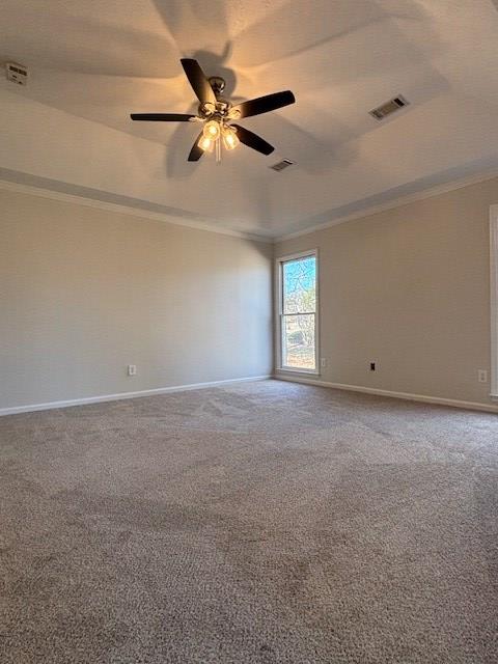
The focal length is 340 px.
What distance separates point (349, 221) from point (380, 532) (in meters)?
4.43

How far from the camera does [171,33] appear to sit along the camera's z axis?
2074 mm

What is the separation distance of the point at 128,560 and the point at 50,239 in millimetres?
3885

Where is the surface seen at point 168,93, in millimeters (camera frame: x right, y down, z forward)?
(-626, -1854, 2619)

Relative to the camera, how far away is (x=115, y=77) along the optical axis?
8.02 feet

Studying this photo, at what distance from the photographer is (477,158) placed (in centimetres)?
338

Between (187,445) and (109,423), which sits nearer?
(187,445)

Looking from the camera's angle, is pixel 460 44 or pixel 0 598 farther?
pixel 460 44

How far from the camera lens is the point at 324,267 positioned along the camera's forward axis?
5.38m

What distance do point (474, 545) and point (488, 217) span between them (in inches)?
139

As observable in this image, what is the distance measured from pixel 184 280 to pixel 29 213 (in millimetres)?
2067

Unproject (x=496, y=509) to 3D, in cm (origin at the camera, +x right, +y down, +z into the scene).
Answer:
(124, 89, 168)

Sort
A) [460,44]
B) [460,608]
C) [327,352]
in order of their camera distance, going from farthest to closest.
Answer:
[327,352] > [460,44] > [460,608]

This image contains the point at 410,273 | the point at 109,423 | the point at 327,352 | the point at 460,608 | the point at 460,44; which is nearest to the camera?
the point at 460,608

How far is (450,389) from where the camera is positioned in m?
3.94

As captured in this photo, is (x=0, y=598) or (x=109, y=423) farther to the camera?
(x=109, y=423)

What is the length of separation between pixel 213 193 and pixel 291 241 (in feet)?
6.51

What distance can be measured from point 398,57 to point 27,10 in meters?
2.31

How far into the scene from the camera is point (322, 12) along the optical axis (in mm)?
1954

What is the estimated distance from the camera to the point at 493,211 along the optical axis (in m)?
3.63

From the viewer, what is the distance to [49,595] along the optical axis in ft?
3.78

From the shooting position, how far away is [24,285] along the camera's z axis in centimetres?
388

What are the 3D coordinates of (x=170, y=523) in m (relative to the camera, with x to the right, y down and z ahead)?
(-0.37, 0.90, 1.59)
